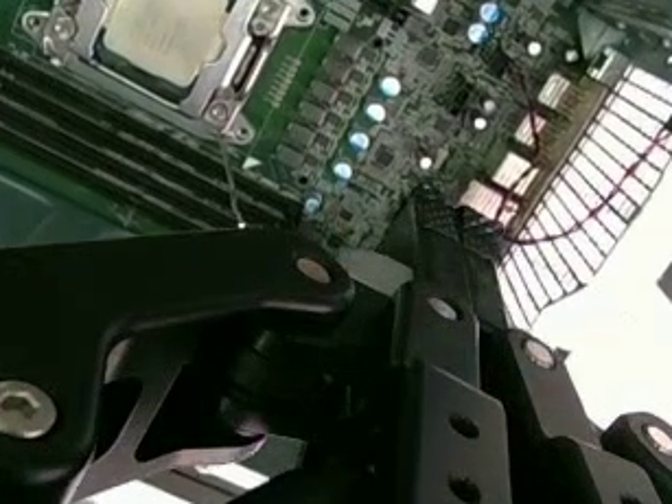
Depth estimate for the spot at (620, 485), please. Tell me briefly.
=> 93 mm.
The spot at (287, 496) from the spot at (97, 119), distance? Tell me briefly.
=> About 316 mm, straight-line.
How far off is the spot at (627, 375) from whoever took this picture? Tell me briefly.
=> About 435 mm from the camera.
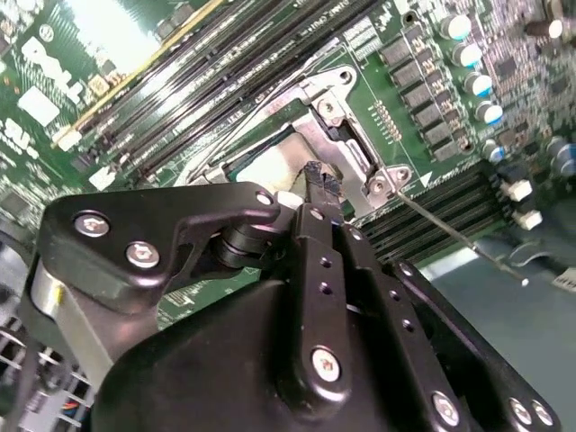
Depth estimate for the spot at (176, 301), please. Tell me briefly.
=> 219 mm.
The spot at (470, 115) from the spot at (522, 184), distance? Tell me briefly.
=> About 39 mm, straight-line.
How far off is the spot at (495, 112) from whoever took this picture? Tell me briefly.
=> About 151 mm from the camera.
